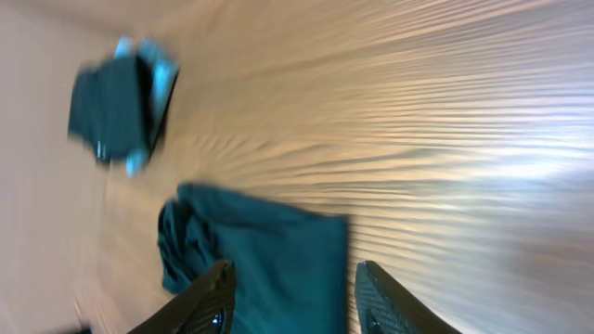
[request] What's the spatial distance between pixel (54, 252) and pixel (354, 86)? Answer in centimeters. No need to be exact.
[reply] 87
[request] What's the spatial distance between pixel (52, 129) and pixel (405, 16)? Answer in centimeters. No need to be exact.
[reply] 83
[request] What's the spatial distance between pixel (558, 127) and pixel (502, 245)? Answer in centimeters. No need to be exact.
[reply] 8
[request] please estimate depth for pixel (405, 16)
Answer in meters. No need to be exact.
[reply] 0.26
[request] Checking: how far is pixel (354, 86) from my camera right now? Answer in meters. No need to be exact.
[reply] 0.29
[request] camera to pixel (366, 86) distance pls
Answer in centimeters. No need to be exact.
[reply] 28
